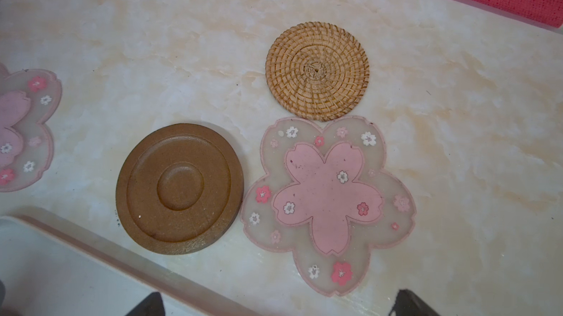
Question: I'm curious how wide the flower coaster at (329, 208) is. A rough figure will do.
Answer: About 15cm across.

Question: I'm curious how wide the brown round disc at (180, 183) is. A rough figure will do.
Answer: About 11cm across.

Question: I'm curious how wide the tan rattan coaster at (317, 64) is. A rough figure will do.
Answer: About 11cm across.

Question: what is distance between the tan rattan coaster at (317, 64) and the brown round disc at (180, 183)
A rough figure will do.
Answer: I'd say 18cm.

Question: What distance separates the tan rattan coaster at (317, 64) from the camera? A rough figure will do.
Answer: Roughly 25cm.

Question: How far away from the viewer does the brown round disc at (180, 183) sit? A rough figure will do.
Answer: The brown round disc at (180, 183) sits about 22cm away.

